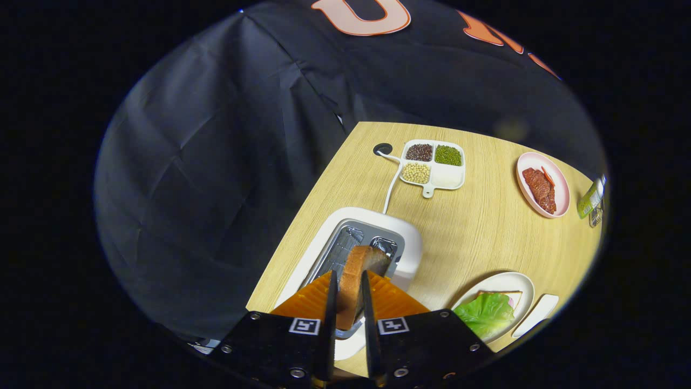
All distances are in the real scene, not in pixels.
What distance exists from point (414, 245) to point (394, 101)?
64.5cm

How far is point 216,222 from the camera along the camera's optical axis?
552mm

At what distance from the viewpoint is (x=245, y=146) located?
58.5cm

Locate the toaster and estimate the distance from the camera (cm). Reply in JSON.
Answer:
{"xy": [410, 243], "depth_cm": 16.3}

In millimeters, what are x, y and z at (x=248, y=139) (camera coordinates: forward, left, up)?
(584, 409, 284)

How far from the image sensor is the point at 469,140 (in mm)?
393

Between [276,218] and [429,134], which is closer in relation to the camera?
[429,134]

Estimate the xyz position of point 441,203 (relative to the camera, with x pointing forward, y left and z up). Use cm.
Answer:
(33.8, -19.0, -0.4)

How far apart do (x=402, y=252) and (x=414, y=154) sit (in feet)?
1.11

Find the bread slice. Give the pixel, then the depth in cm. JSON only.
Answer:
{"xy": [356, 275], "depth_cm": 11.9}

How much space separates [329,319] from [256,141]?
0.75m

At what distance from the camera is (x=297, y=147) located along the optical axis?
0.74 meters

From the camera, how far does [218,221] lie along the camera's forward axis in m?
0.56

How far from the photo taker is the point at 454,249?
28.3cm

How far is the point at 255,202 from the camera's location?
0.70 metres

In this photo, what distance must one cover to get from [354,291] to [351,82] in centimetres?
78.6

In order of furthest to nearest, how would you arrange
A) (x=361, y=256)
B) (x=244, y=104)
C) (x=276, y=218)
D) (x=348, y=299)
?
(x=276, y=218)
(x=244, y=104)
(x=361, y=256)
(x=348, y=299)

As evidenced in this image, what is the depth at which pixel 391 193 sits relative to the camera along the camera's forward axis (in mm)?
395
